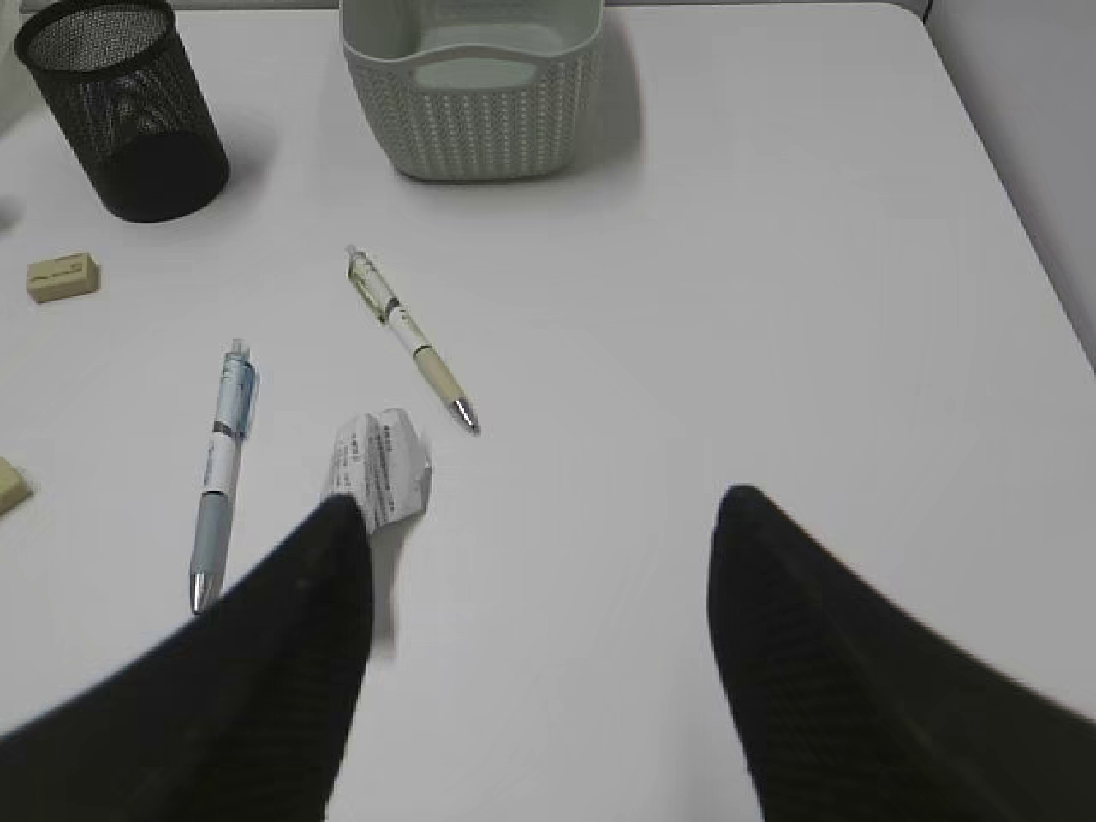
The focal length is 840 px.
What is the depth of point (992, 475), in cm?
38.5
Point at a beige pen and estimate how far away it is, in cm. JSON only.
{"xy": [382, 300], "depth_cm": 44.8}
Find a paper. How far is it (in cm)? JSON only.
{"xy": [379, 458], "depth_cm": 36.1}
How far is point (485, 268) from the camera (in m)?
0.470
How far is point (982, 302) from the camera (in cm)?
44.8
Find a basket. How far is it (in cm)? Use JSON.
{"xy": [476, 89], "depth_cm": 44.6}
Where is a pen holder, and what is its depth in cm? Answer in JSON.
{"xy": [112, 124], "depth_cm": 44.5}
